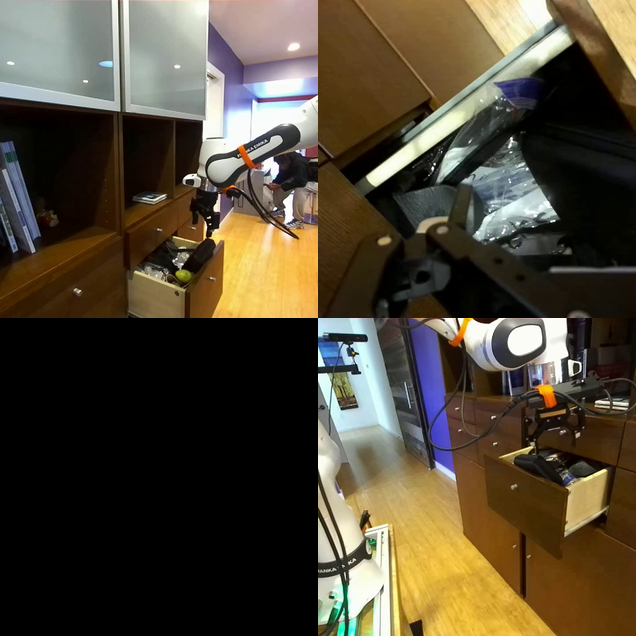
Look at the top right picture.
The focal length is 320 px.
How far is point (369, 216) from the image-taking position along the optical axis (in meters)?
0.250

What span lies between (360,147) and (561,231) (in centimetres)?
20.6

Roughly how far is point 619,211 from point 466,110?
0.125 metres

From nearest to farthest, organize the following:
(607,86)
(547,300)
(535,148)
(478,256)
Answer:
1. (547,300)
2. (478,256)
3. (607,86)
4. (535,148)

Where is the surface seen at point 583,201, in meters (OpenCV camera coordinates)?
(0.075, 0.030, 0.223)

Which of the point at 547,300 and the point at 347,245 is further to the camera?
the point at 347,245

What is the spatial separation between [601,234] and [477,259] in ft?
0.577

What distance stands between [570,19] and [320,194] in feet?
0.637

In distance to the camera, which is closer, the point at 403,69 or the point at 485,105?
the point at 485,105

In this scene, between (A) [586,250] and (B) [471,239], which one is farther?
(A) [586,250]

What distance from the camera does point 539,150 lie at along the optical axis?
22.8 centimetres

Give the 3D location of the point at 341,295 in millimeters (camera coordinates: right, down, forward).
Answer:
(-35, 36, 87)

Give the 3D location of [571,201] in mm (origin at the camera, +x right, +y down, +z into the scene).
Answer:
(71, 32, 236)

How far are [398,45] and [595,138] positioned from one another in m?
0.360

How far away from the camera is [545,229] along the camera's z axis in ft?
1.057

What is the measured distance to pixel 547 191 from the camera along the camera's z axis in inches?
10.15

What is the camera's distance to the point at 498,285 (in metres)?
0.081

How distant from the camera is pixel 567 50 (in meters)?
0.225

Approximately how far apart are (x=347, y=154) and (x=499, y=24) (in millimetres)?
928

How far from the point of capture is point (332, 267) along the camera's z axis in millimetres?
202

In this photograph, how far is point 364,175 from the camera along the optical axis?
0.280 m

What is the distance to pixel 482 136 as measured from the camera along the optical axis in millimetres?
259

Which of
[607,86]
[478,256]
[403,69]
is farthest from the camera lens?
[403,69]
